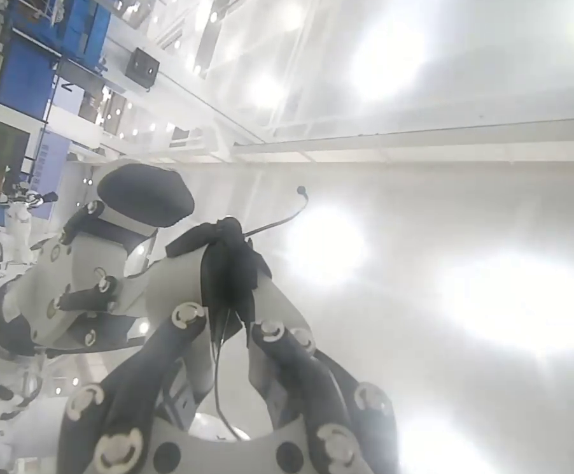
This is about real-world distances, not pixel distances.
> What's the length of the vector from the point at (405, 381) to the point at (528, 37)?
~2.3 metres
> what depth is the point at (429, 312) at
~2.1 metres
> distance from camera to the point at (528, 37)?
~2.2 metres
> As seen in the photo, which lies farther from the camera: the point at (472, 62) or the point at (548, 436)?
the point at (472, 62)
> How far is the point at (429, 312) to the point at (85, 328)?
~2.3 metres
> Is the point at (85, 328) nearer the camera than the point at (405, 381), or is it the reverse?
the point at (85, 328)
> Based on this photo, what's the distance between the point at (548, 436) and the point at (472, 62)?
~2.3 metres
